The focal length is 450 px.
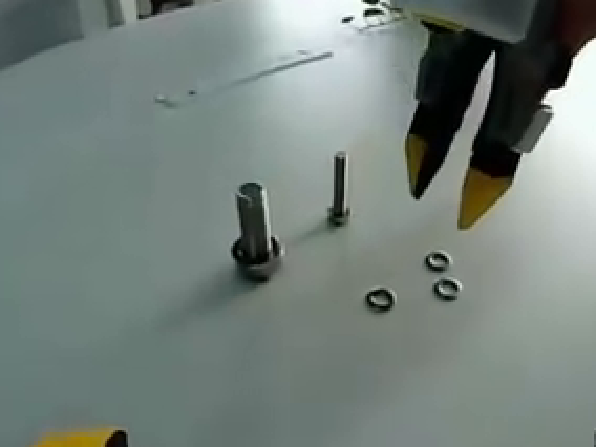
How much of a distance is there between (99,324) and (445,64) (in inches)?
11.33

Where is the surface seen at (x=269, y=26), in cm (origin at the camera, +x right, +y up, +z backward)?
(-6.8, 42.4, -88.9)

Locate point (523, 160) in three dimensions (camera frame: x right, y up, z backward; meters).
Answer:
(0.247, 0.072, -0.441)

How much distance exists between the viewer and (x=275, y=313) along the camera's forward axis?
0.946ft

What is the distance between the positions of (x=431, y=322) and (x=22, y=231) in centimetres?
36.7

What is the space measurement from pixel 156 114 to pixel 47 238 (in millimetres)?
243

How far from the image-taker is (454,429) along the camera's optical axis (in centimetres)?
21.6

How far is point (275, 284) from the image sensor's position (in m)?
0.31

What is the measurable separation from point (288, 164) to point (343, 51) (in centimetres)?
39.2

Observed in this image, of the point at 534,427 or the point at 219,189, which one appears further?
the point at 219,189

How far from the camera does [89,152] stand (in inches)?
18.63

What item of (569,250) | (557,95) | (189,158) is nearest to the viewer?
(569,250)

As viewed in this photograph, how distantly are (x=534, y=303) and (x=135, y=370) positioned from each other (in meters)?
0.28

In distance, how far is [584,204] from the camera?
14.80 inches

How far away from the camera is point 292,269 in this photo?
0.32 m

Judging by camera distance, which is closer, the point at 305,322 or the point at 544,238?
the point at 305,322

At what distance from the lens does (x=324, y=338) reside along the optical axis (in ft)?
0.89

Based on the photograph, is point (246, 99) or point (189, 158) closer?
point (189, 158)

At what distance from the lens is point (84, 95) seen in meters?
0.63

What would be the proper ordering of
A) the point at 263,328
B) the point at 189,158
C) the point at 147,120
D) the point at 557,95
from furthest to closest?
1. the point at 557,95
2. the point at 147,120
3. the point at 189,158
4. the point at 263,328

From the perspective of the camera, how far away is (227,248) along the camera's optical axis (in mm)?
340

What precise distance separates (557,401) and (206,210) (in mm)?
306

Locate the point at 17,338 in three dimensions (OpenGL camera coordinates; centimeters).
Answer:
(-20.7, -8.0, -27.0)
